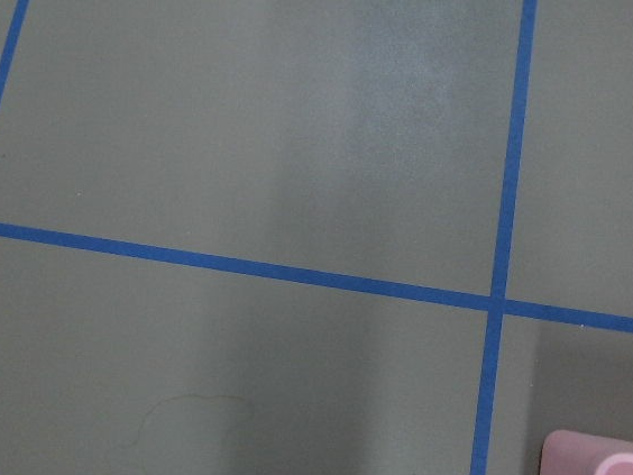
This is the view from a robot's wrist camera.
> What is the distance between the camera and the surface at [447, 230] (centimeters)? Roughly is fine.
About 36 centimeters
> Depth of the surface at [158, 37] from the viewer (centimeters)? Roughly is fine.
About 41 centimeters
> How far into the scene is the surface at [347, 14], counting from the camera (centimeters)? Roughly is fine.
About 39 centimeters
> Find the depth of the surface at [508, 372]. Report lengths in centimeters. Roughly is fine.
About 34 centimeters
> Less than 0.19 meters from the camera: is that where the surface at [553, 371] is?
No
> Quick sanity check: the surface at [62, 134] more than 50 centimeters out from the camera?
No
